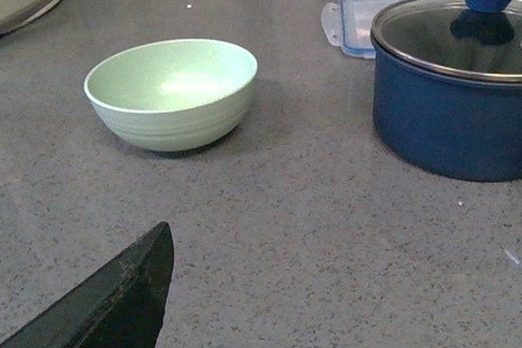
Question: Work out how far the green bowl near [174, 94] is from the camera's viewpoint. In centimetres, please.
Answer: The green bowl near [174, 94] sits about 44.8 centimetres away.

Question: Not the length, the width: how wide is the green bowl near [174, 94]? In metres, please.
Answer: Something like 0.121 metres.

